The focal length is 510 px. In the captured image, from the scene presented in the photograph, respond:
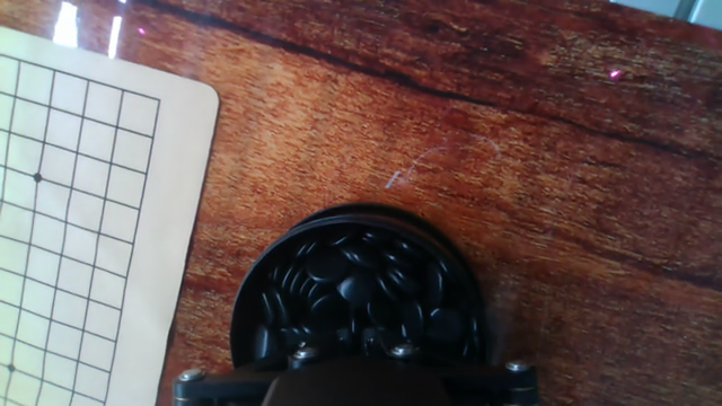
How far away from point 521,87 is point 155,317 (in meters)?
0.257

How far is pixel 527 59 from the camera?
0.867 ft

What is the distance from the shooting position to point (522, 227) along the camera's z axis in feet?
0.908

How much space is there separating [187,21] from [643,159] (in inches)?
10.13

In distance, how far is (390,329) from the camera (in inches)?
9.80

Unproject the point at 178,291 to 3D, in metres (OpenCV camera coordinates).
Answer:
(-0.115, 0.058, 0.316)

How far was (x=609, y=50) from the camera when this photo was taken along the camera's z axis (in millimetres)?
257

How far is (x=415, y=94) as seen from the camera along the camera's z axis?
0.905ft

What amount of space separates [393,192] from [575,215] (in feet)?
0.321

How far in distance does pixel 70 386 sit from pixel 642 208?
367 millimetres

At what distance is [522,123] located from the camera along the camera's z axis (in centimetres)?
26.9

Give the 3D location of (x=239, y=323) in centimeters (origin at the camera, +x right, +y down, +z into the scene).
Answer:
(-6.3, 6.3, 25.8)

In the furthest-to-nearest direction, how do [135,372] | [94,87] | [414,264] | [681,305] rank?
[135,372] > [94,87] > [681,305] > [414,264]

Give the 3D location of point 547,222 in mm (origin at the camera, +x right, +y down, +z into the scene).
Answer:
(98, 13, 274)

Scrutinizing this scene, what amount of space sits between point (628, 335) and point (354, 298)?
151mm

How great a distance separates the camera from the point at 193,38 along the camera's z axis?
29.1 cm

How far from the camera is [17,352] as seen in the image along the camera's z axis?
0.342 meters

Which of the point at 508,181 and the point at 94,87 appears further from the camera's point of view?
the point at 94,87

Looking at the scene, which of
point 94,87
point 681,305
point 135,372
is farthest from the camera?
point 135,372

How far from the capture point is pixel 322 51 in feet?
0.921

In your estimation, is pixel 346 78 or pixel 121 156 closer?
pixel 346 78

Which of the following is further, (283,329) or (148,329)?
(148,329)

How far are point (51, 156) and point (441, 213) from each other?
0.241 metres
